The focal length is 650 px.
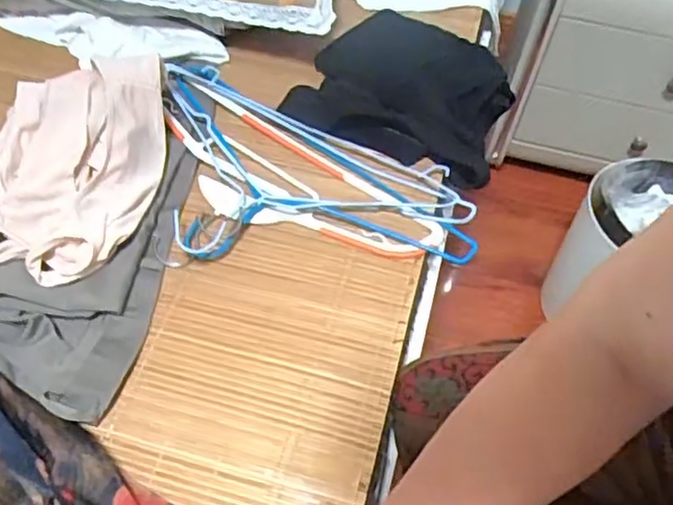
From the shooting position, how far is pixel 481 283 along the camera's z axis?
1.145 metres

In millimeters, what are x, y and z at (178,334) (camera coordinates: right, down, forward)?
(-148, 77, 609)

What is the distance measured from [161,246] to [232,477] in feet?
0.839

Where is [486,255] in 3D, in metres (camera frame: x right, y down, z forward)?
(0.266, 0.006, 1.171)

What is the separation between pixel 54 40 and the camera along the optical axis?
2.821 ft

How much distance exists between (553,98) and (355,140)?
0.526 meters

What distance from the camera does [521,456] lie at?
348mm

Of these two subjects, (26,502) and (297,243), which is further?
(297,243)

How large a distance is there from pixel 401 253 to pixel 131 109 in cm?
31.6

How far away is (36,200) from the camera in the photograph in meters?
0.612

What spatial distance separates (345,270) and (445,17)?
1.490 feet

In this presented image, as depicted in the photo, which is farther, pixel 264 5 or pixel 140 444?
pixel 264 5

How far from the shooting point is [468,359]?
55.3 cm

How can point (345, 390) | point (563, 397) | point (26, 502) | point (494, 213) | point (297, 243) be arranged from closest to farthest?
1. point (563, 397)
2. point (26, 502)
3. point (345, 390)
4. point (297, 243)
5. point (494, 213)

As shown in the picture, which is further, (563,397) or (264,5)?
(264,5)

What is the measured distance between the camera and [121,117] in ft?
2.200

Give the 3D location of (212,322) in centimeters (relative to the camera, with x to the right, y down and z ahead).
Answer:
(-11.8, 6.6, 61.6)

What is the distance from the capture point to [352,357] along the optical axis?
597mm

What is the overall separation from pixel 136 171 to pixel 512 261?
73.0cm

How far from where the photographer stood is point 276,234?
0.678 meters

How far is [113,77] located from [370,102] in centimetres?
28.7

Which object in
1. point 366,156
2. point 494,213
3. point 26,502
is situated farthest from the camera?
point 494,213

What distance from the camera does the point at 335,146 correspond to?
757 millimetres
